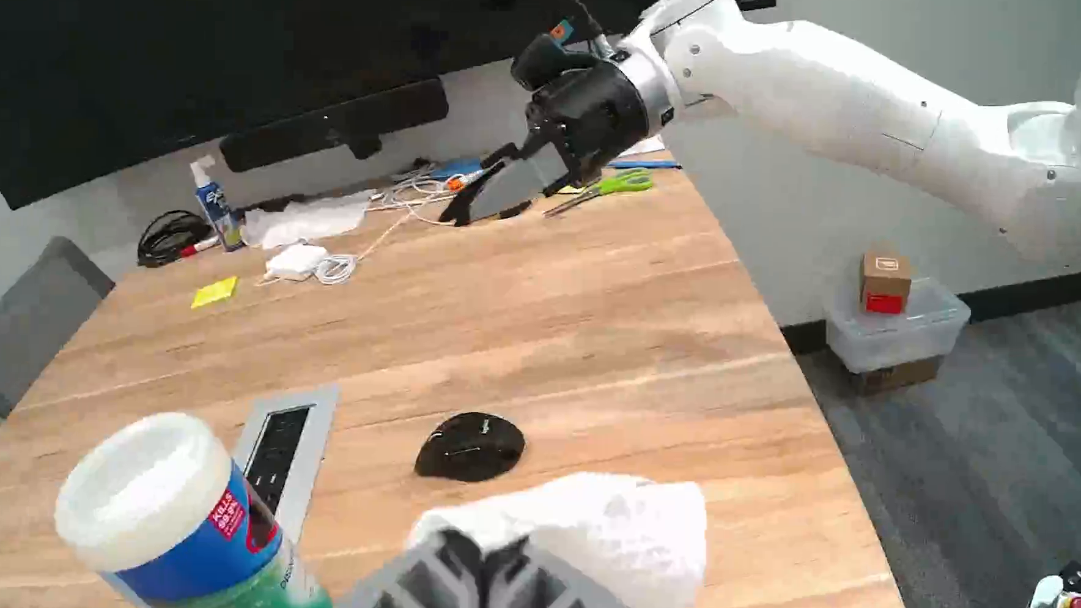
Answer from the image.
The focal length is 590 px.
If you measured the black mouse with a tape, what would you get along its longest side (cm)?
9.2cm
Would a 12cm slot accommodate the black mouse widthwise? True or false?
true
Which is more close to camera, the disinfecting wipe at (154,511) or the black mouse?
the disinfecting wipe
